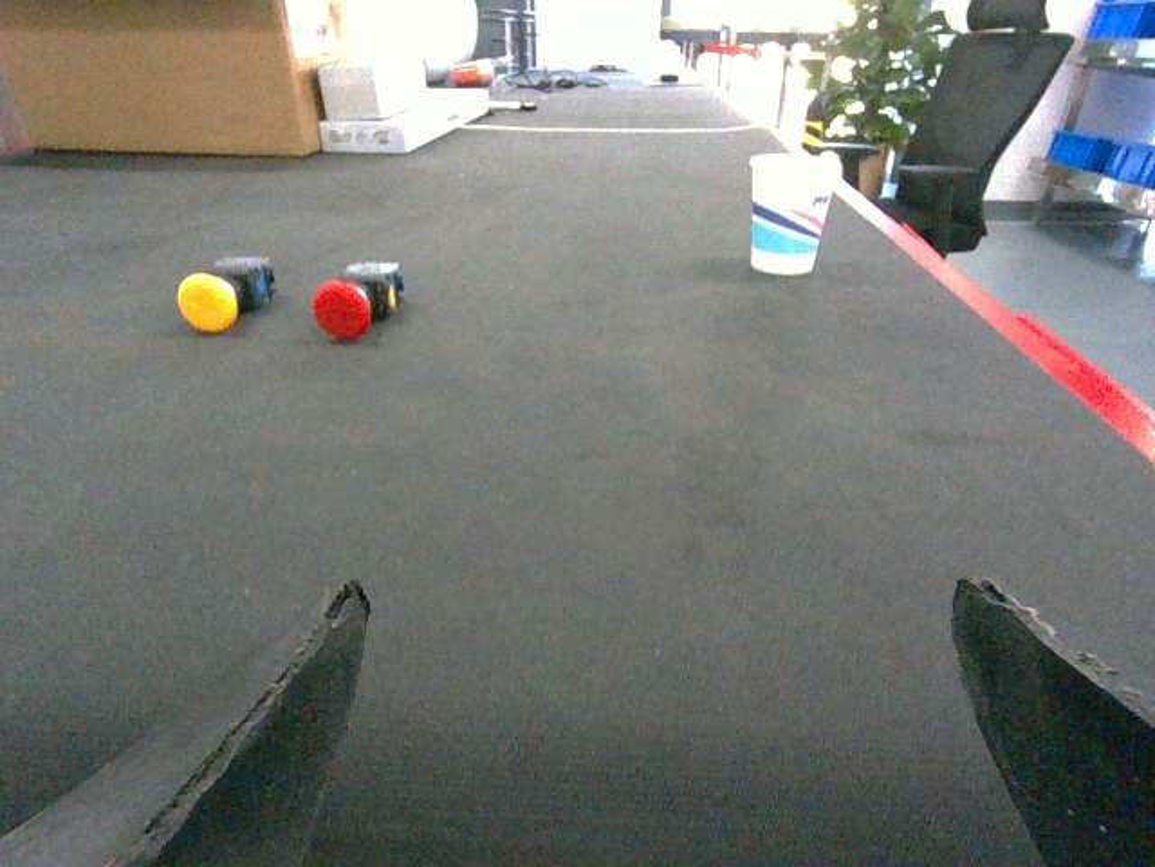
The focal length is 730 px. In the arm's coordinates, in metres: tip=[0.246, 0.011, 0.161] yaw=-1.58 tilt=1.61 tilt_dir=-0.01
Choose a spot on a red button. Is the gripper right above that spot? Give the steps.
Red button: at (345, 307)
Spot straight below the gripper: below the picture
Gap right in the picture ≈ -0.181 m
Gap up in the picture ≈ 0.394 m
Picture right, in the arm's axes = (cos(yaw), sin(yaw)) = (cos(-1.58), sin(-1.58)) = (-0.009, -1.000)
Picture up, in the arm's axes = (-sin(yaw), cos(yaw)) = (1.000, -0.009)
Move = gap right · picture right + gap up · picture up = -0.181 · (-0.009, -1.000) + 0.394 · (1.000, -0.009) = (0.396, 0.177) m
New position = tip + move = (0.246, 0.011) + (0.396, 0.177) = (0.642, 0.188) m
Length of the move = √(0.396² + 0.177²) = 0.434 m
Lined up (within 0.02 m)? 0.434 ≥ 0.02, so no
